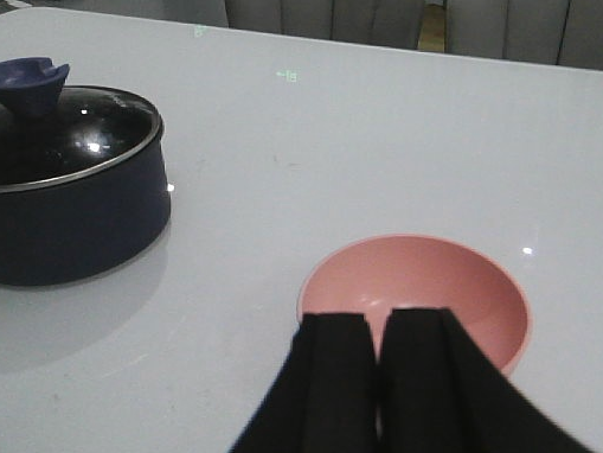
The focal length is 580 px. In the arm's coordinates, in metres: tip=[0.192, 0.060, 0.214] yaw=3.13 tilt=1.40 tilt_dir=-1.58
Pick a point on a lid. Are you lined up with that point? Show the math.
Lid: pixel (97, 128)
Where the gripper would land if it went straight down: (378, 355)
Gap right in the image ≈ -0.206 m
Gap up in the image ≈ 0.321 m
Image right, in the arm's axes = (cos(yaw), sin(yaw)) = (cos(3.13), sin(3.13)) = (-1.000, 0.012)
Image up, in the arm's axes = (-sin(yaw), cos(yaw)) = (-0.012, -1.000)
Move = gap right × image right + gap up × image up = -0.206 × (-1.000, 0.012) + 0.321 × (-0.012, -1.000) = (0.202, -0.323) m
New position = tip + move = (0.192, 0.060) + (0.202, -0.323) = (0.394, -0.263) m
Length of the move = √(0.202² + (-0.323)²) = 0.381 m
Lined up (within 0.02 m)? 0.381 ≥ 0.02, so no
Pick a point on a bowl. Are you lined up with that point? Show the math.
Bowl: pixel (376, 274)
Where the gripper would land if it went straight down: (378, 355)
Gap right in the image ≈ 0.000 m
Gap up in the image ≈ 0.231 m
Image right, in the arm's axes = (cos(yaw), sin(yaw)) = (cos(3.13), sin(3.13)) = (-1.000, 0.012)
Image up, in the arm's axes = (-sin(yaw), cos(yaw)) = (-0.012, -1.000)
Move = gap right × image right + gap up × image up = 0.000 × (-1.000, 0.012) + 0.231 × (-0.012, -1.000) = (-0.003, -0.231) m
New position = tip + move = (0.192, 0.060) + (-0.003, -0.231) = (0.189, -0.171) m
Length of the move = √((-0.003)² + (-0.231)²) = 0.231 m
Lined up (within 0.02 m)? 0.231 ≥ 0.02, so no
